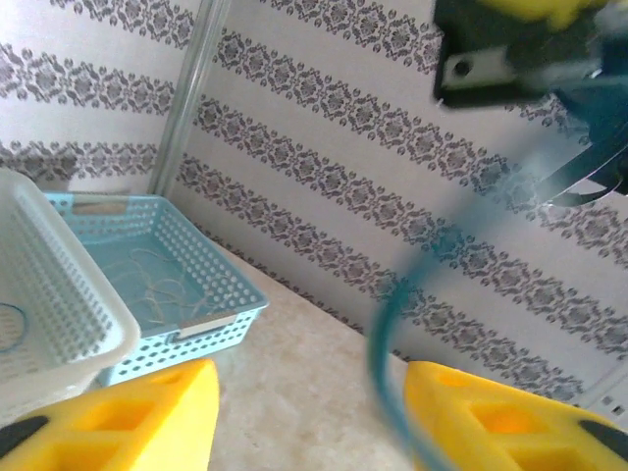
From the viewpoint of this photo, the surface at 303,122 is twenty-nine inches away.
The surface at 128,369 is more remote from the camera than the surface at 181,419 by thirteen inches.
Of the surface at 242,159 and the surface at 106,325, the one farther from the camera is the surface at 242,159.
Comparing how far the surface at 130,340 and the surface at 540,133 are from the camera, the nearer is the surface at 130,340.
